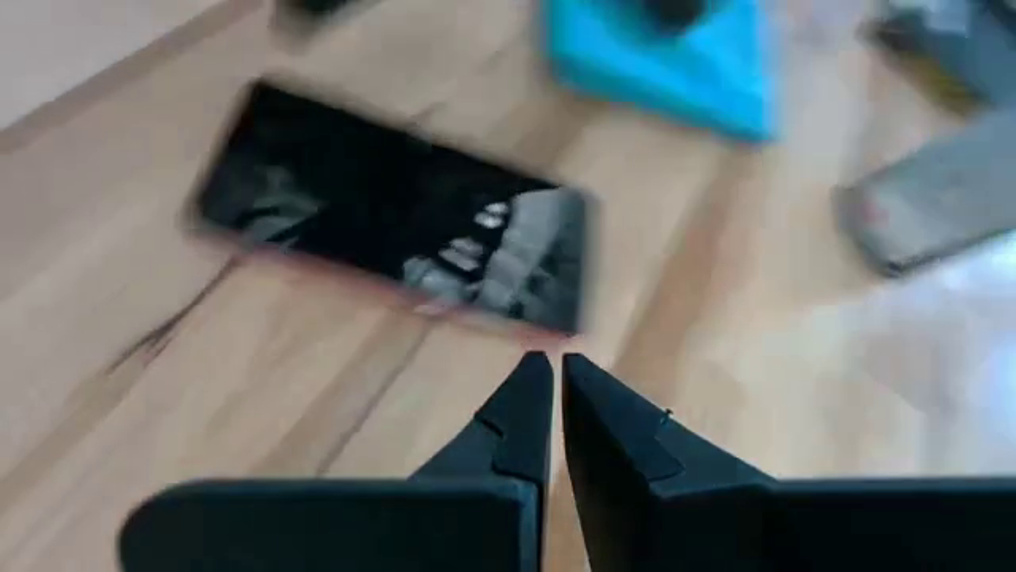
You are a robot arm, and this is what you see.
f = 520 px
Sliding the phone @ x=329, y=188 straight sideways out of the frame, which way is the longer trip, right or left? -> right
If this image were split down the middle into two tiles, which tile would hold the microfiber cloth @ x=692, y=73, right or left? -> right
